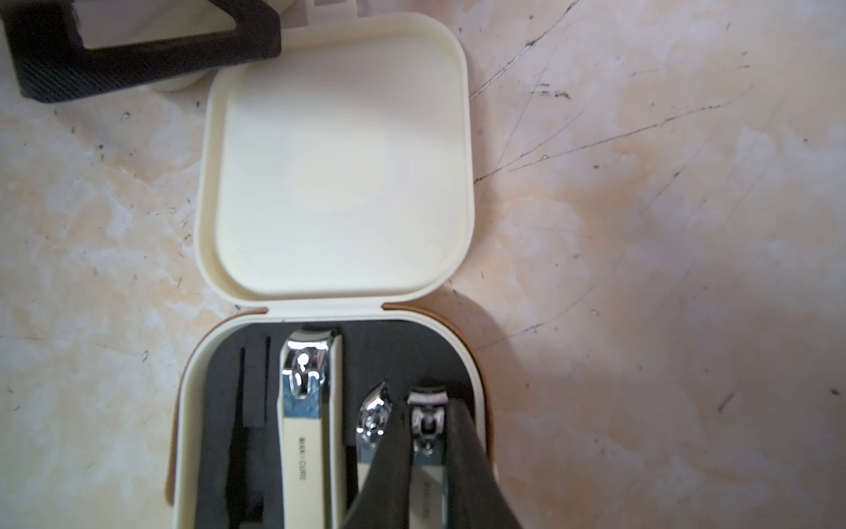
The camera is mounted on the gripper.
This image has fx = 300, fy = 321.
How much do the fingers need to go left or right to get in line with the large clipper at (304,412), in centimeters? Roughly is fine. Left 4 cm
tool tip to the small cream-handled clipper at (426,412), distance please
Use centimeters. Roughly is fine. 1 cm
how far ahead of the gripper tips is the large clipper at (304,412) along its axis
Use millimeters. 10 mm
